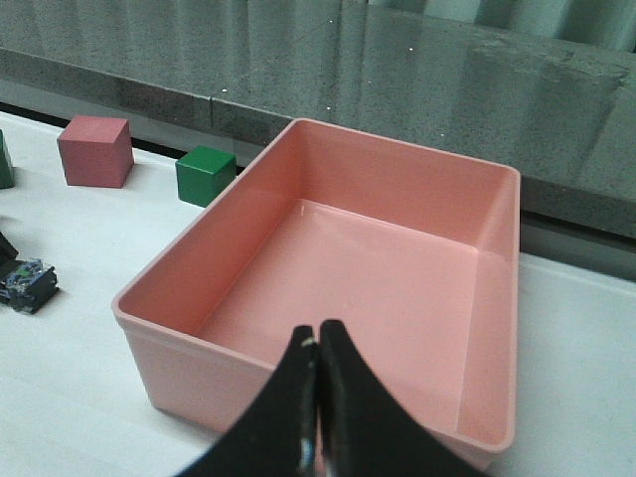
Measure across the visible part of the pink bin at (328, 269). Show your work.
Physical size ≈ 24.7 cm
Edge pixels: (153, 260), (516, 311)
Size in pixels = sqrt((516 - 153)^2 + (311 - 260)^2) = 367 px
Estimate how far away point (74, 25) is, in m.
0.70
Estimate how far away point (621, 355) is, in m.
0.44
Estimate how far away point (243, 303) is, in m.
0.44
